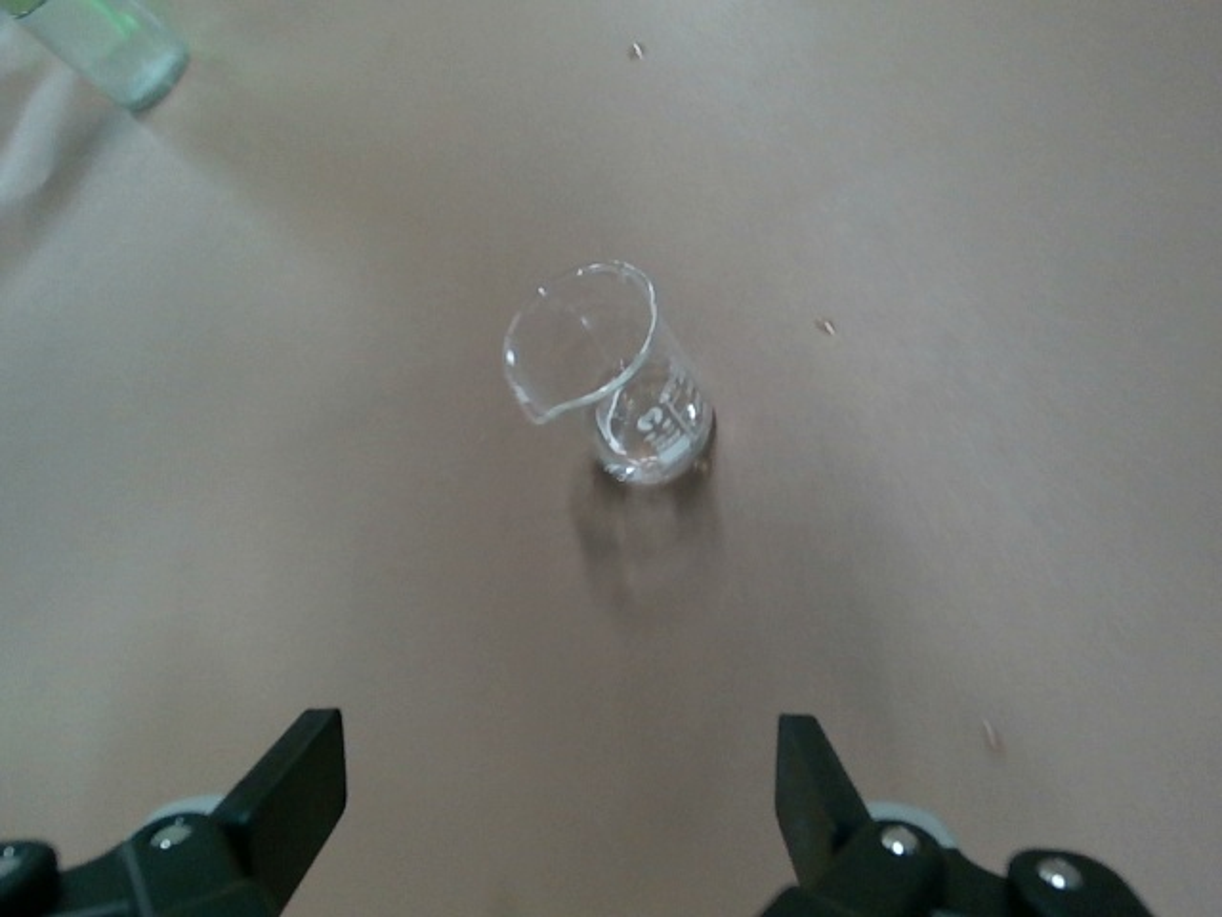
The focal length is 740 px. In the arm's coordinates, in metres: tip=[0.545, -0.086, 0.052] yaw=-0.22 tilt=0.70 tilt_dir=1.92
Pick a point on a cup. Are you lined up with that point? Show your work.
Cup: at (592, 352)
Going straight down, the gripper lands at: (661, 750)
Offset right in the picture ≈ -0.022 m
Offset up in the picture ≈ 0.143 m
Picture right, in the arm's axes = (cos(yaw), sin(yaw)) = (cos(-0.22), sin(-0.22)) = (0.976, -0.218)
Picture up, in the arm's axes = (-sin(yaw), cos(yaw)) = (0.218, 0.976)
Move = offset right * picture right + offset up * picture up = -0.022 * (0.976, -0.218) + 0.143 * (0.218, 0.976) = (0.010, 0.144) m
Goal = tip + move = (0.545, -0.086) + (0.010, 0.144) = (0.555, 0.058) m
Length of the move = sqrt(0.010^2 + 0.144^2) = 0.144 m
Lined up (within 0.02 m)? 0.144 >= 0.02, so no
